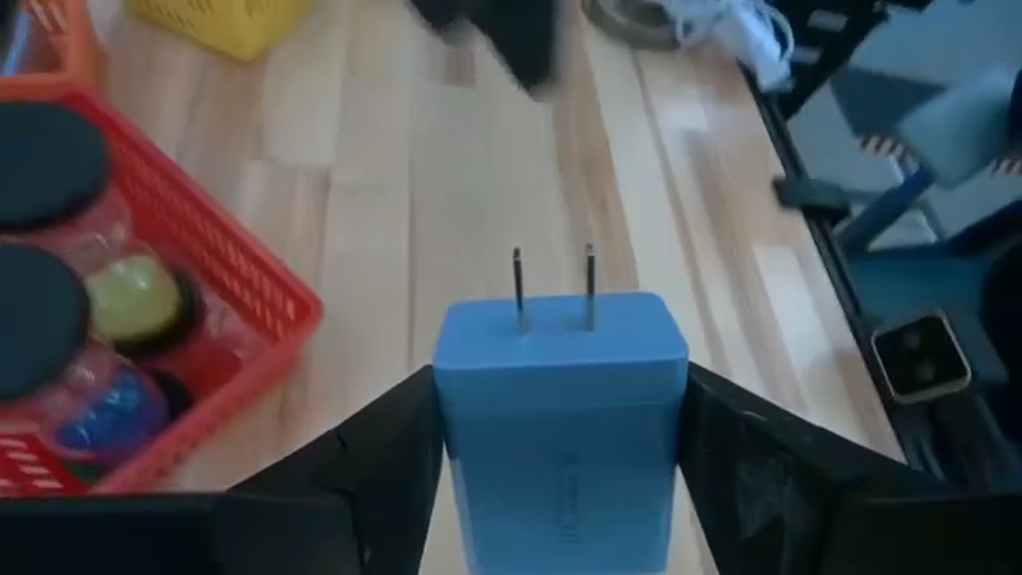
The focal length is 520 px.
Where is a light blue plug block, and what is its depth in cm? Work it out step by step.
Pixel: (562, 393)
Opposite edges: (446, 433), (676, 433)
Size in pixels = 676 - 446 = 230 px
Real size ~ 4.2 cm
Depth = focal length * real size / size in pixels = 520 * 4.2 / 230 = 9.5 cm
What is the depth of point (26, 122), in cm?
15.2
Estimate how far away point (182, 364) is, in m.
0.225
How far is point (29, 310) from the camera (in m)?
0.128
